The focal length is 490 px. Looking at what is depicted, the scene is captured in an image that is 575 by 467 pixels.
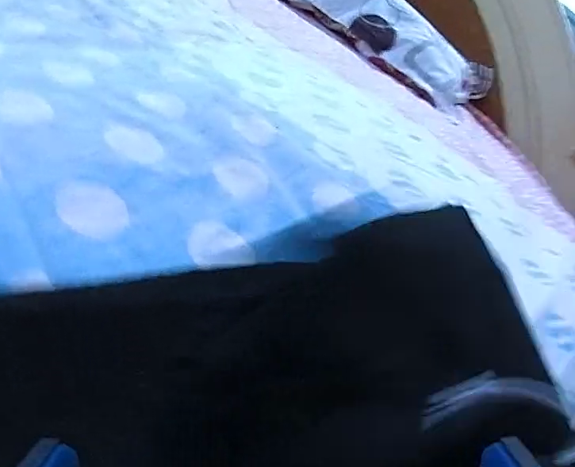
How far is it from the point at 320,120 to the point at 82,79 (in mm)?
184

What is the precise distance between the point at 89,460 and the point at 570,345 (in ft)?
0.99

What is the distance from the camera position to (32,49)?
0.833ft

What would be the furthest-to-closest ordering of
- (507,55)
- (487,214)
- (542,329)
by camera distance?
(507,55), (487,214), (542,329)

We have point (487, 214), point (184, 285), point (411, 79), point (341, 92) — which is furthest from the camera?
point (411, 79)

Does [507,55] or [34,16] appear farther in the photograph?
[507,55]

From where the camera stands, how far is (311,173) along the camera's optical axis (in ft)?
0.96

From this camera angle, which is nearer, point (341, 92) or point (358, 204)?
point (358, 204)

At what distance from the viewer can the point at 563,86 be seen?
911 mm

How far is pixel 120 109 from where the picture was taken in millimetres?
252

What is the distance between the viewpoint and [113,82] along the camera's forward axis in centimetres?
27.2

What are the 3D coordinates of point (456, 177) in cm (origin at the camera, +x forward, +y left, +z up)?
(41.2, -14.9, 5.3)

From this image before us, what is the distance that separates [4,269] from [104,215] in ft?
0.17

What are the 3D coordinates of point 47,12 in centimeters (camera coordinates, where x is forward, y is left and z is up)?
(30.5, 17.5, 17.2)

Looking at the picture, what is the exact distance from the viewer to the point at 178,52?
36.6cm

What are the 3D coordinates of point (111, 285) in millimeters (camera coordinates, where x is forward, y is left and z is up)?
(152, 58, -16)

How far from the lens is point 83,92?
24.5 centimetres

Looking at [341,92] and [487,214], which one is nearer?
[487,214]

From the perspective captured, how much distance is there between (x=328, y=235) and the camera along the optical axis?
0.838 feet

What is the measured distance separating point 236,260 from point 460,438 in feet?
0.40

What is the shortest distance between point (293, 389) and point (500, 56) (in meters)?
1.05

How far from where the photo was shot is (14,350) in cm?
12.2
